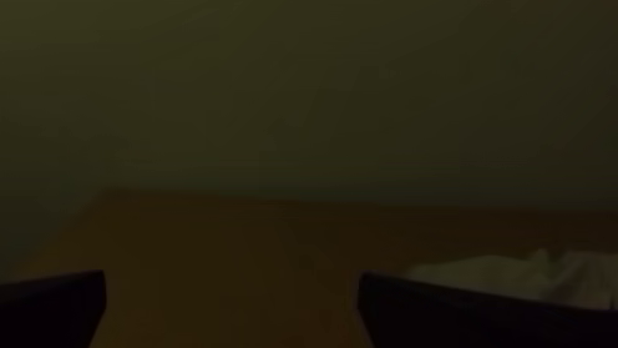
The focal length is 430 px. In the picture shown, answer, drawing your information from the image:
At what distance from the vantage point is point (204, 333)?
0.931 feet

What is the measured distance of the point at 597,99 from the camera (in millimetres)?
593

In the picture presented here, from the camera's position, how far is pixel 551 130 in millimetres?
601

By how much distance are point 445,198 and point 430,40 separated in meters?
0.227

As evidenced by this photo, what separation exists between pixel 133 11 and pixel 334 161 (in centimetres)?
33.4

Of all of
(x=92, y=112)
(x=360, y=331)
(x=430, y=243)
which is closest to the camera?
(x=360, y=331)

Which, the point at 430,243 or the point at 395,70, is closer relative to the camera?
the point at 430,243

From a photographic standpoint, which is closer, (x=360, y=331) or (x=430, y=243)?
(x=360, y=331)

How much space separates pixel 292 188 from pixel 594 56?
1.775 ft

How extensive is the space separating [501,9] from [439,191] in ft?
0.917

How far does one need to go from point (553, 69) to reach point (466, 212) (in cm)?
26.8

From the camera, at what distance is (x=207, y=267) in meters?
0.371

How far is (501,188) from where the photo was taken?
621mm

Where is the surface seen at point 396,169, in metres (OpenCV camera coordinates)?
(0.124, -0.007, 0.598)

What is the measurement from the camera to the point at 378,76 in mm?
556

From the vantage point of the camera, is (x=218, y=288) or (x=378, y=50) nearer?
(x=218, y=288)

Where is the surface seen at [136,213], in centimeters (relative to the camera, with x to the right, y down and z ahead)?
(-19.4, 4.6, 46.1)

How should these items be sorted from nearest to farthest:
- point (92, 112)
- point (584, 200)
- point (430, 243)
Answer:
1. point (430, 243)
2. point (92, 112)
3. point (584, 200)

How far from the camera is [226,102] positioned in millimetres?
549

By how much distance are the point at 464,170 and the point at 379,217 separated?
0.179m

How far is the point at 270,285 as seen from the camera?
355 mm

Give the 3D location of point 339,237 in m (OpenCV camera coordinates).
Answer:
(0.033, 0.067, 0.454)

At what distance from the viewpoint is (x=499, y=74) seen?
1.865ft
